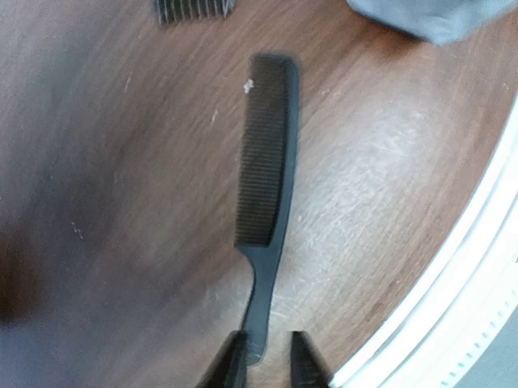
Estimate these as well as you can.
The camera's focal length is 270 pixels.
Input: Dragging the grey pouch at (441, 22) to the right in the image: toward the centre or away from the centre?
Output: away from the centre
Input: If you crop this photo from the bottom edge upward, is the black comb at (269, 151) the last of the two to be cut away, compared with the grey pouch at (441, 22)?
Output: no
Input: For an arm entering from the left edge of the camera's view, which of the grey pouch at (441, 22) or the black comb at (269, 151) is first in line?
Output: the black comb
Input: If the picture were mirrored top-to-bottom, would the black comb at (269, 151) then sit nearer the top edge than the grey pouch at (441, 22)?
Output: yes
